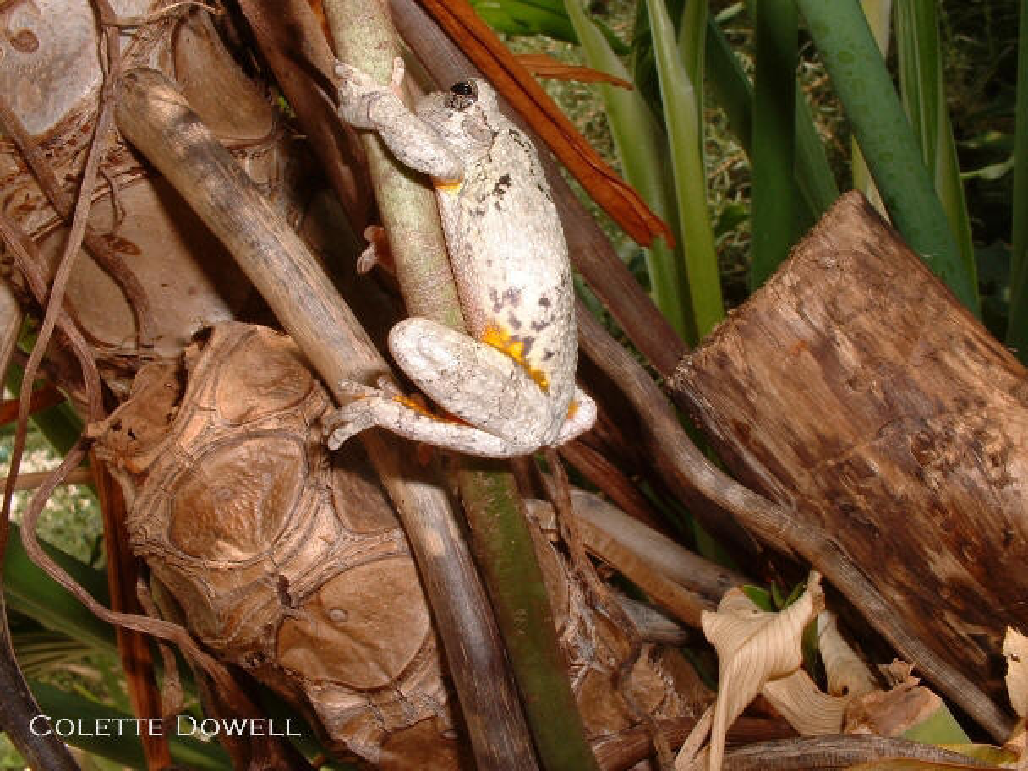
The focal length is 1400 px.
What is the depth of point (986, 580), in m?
0.188
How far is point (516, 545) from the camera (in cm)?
16.6
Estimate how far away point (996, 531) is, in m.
0.184
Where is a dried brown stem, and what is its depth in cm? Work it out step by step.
Location: (775, 523)
Edges: (579, 327), (1008, 732)
Span in pixels = sqrt((1008 - 579)**2 + (732 - 327)**2) = 590 px
Physical span ~ 8.2 cm
Distance = focal length * physical span / span in pixels = 1400 * 8.2 / 590 = 19.5 cm
